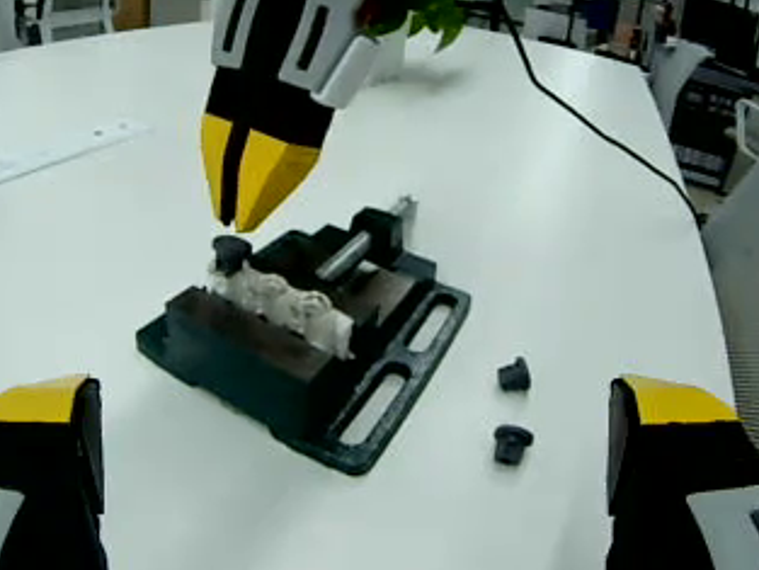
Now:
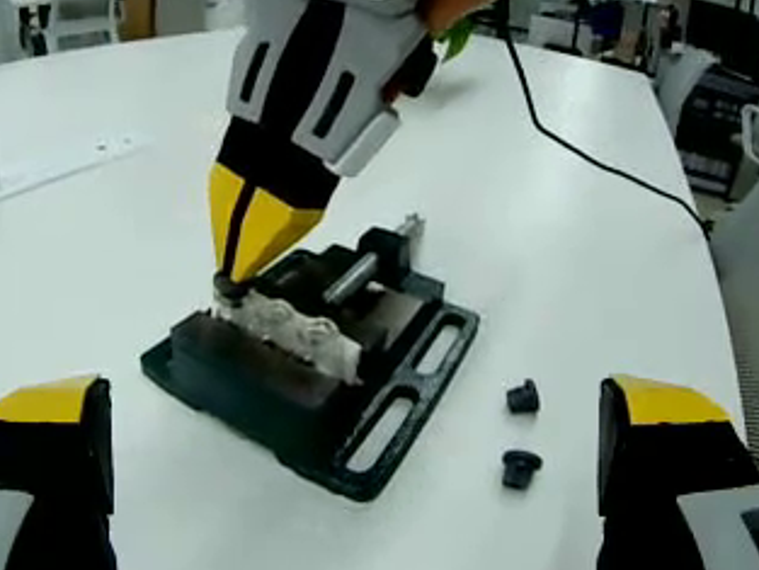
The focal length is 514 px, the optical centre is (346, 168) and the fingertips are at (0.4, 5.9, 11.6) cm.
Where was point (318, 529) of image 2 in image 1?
[312, 505]
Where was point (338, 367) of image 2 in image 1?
[330, 341]
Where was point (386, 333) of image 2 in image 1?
[378, 310]
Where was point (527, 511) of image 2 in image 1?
[519, 487]
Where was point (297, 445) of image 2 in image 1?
[290, 419]
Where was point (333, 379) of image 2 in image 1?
[325, 353]
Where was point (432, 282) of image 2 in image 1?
[424, 262]
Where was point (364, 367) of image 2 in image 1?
[357, 341]
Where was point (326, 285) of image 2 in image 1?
[318, 262]
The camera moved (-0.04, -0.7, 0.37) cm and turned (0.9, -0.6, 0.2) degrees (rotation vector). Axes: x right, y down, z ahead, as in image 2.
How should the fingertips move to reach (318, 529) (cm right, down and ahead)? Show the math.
In image 1: (312, 505)
Lens distortion: too large to triangulate
Estimated depth ≈ 16.6 cm
Right of the camera ≈ -1.1 cm
Down from the camera ≈ 14.3 cm
Offset = (right, down, depth) − fingertips = (-1.1, 14.3, 16.6) − (0.4, 5.9, 11.6) = (-1.5, 8.4, 5.0) cm
Between the fingers? no
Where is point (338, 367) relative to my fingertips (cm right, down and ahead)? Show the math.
In image 1: (330, 341)
Lens distortion: too large to triangulate
Estimated depth ≈ 21.0 cm
Right of the camera ≈ -0.4 cm
Down from the camera ≈ 8.6 cm
Offset = (right, down, depth) − fingertips = (-0.4, 8.6, 21.0) − (0.4, 5.9, 11.6) = (-0.8, 2.7, 9.4) cm
Between the fingers? no
